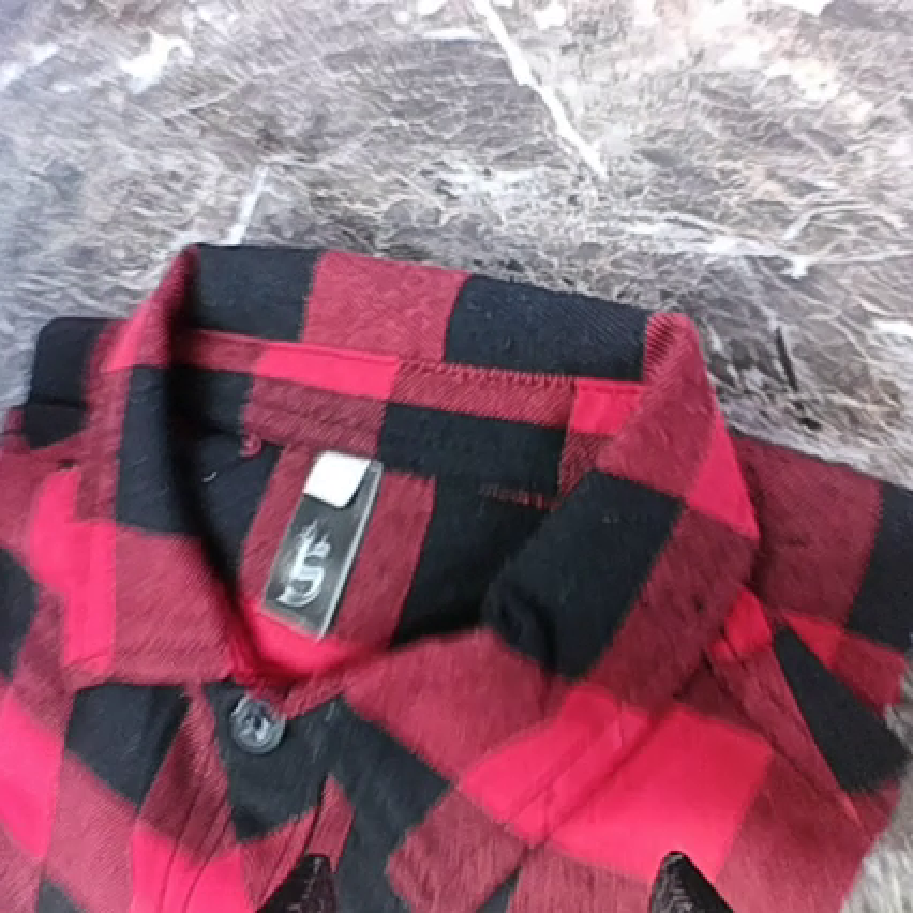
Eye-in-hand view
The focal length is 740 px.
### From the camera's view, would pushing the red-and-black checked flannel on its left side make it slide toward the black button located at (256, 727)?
no

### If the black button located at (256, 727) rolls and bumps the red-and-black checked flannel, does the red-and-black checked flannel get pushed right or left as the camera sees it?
right

